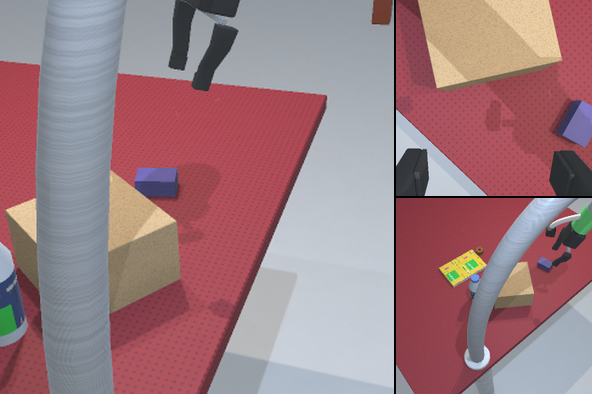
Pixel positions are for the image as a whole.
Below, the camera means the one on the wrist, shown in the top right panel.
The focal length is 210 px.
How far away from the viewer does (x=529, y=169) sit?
342mm

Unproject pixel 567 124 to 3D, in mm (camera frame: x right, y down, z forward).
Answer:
(106, 38, 324)

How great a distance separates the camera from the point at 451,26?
246mm

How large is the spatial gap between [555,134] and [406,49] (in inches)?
10.78

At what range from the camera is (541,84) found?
0.345 m

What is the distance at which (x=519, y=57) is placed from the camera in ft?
0.830

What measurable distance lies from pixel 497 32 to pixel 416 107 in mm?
177

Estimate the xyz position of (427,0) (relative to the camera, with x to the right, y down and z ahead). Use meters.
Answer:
(-0.079, -0.116, 0.244)

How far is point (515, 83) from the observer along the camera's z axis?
1.119 feet

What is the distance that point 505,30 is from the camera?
25.2 centimetres

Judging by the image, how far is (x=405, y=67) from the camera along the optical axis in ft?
1.070

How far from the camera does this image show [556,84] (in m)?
0.347

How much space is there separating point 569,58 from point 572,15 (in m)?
0.067
